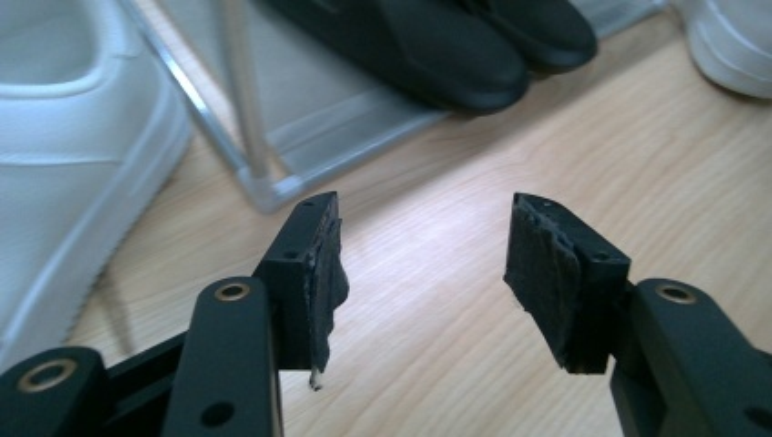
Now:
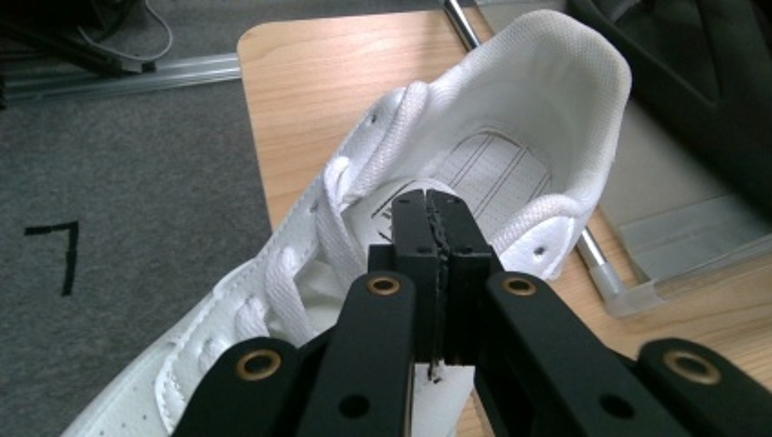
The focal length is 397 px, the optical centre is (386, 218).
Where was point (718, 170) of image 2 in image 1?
[368, 68]
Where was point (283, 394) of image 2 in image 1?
on the gripper
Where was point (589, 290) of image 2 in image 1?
[239, 197]
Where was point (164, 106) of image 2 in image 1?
out of view
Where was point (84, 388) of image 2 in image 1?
out of view
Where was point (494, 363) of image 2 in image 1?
on the gripper
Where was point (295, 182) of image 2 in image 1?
out of view
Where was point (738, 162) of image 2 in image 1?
[367, 55]
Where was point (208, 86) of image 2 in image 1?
hidden
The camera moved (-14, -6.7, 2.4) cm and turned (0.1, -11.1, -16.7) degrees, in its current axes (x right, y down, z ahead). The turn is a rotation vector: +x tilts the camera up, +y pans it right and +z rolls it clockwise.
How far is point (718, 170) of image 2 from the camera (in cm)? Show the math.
Same point in image 1: (368, 68)
Lens distortion: small
Without the rotation = (368, 68) rotated by (-0.1, 11.1, 16.7) degrees = (489, 78)
Disparity in x = 489 − 718 = -229 px
Pixels from centre = 489 − 386 = 103 px
Depth = (focal length × move right − pixels from centre × move ahead) ÷ disparity = (397 × (-14) − 103 × 2.4) ÷ (-229) = (-5558 − 247.2) ÷ (-229) = -5805.2 ÷ (-229) = 25.4 cm
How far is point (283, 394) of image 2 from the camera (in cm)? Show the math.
Same point in image 1: it moves with the camera, so can't triangulate
Estimated depth ≈ 5.2 cm
